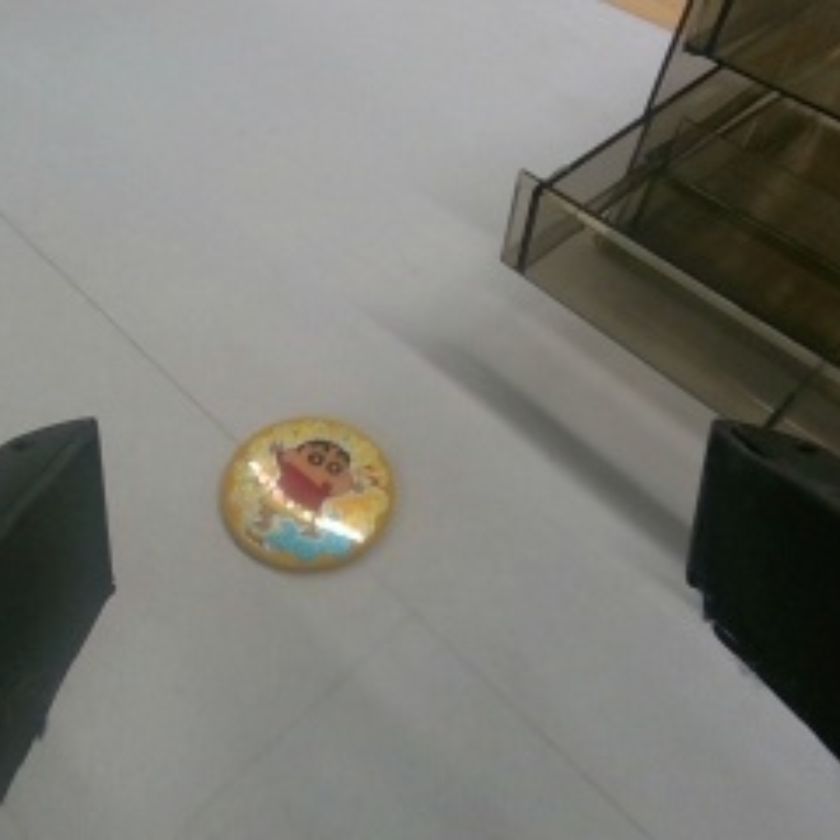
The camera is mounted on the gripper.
What's the distance from my viewpoint to the round badge?
Answer: 19.3 centimeters
Could you tell me the width of the round badge?
Answer: 4.3 centimeters
